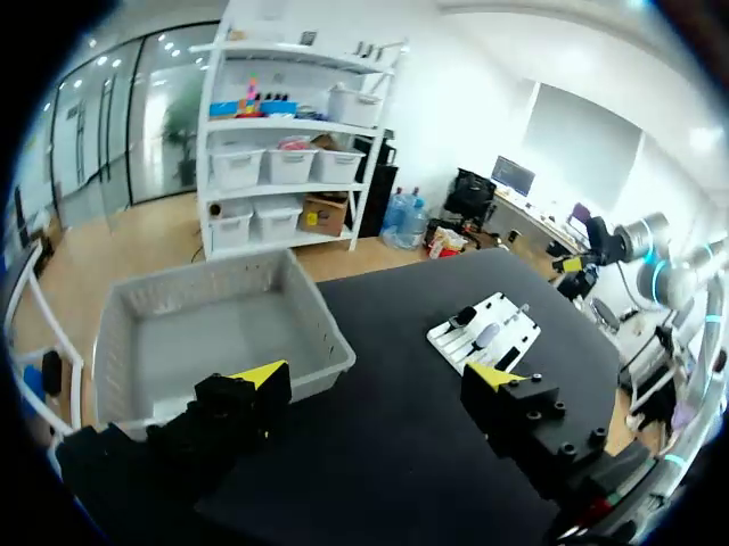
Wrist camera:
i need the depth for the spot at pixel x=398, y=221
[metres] 2.21 metres
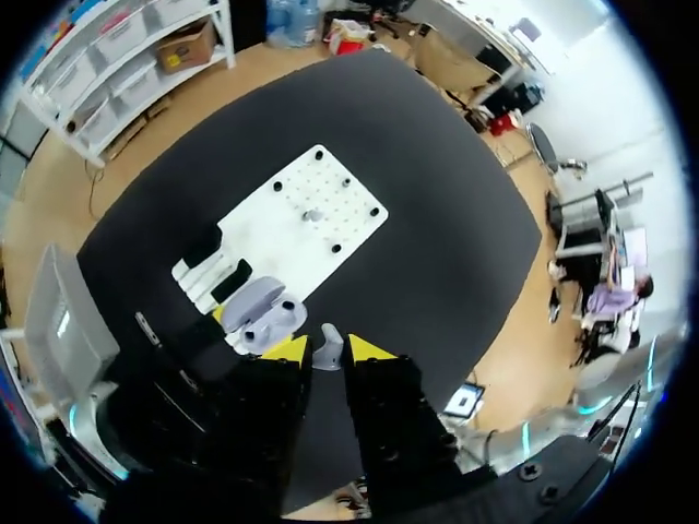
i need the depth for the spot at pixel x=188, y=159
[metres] 0.30 metres
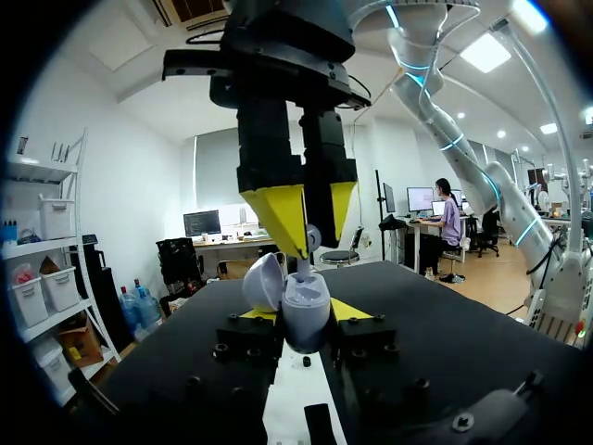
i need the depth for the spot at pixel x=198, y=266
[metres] 1.93 metres
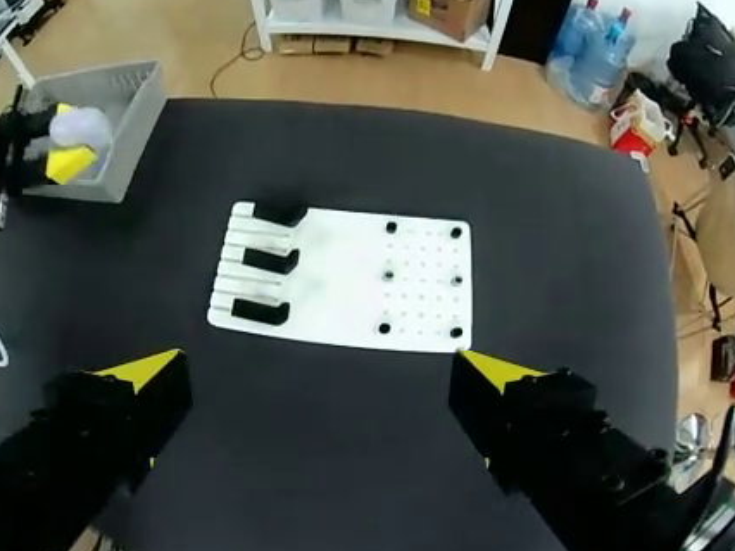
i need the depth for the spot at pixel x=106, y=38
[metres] 1.62 metres
